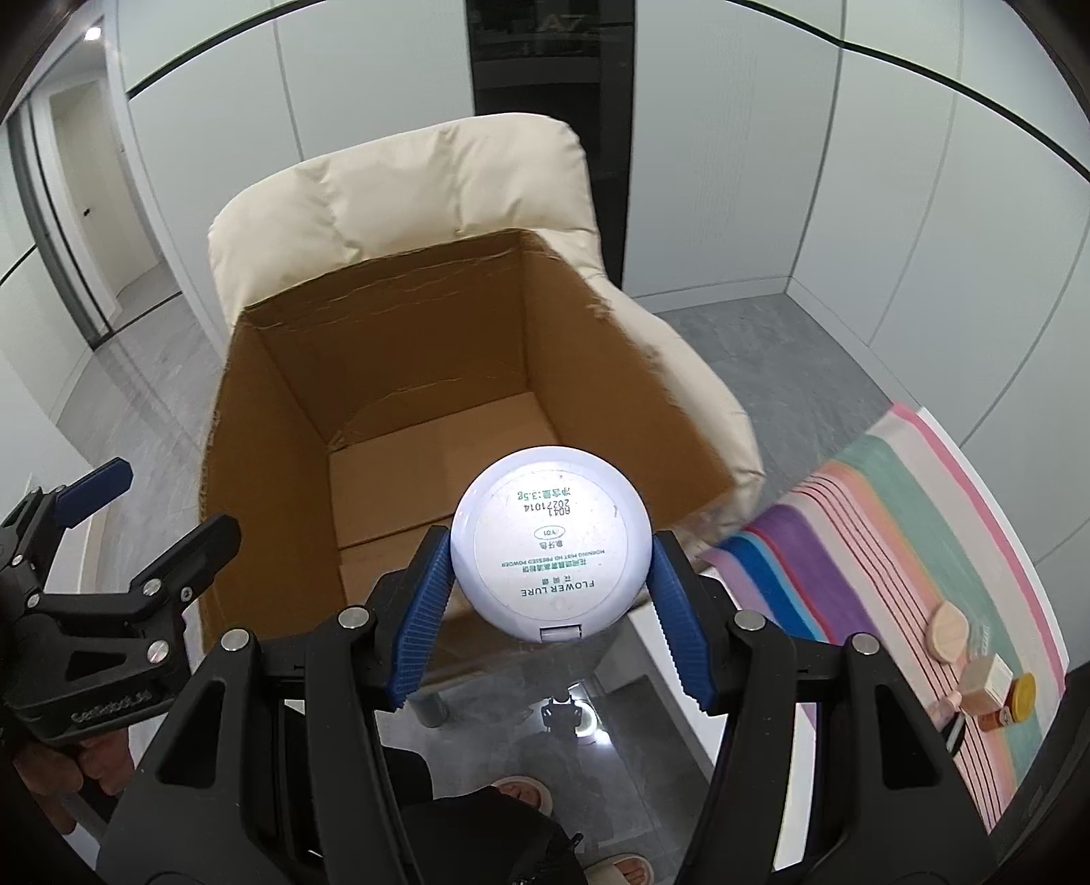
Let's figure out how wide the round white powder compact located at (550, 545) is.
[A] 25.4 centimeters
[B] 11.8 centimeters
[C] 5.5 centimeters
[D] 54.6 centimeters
C
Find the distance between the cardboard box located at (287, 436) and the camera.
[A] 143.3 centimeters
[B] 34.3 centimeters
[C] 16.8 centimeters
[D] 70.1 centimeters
B
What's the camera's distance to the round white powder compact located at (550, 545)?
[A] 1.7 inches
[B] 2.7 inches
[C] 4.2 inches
C
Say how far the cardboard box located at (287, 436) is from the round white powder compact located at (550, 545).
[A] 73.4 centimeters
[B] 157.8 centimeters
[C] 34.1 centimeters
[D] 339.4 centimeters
C
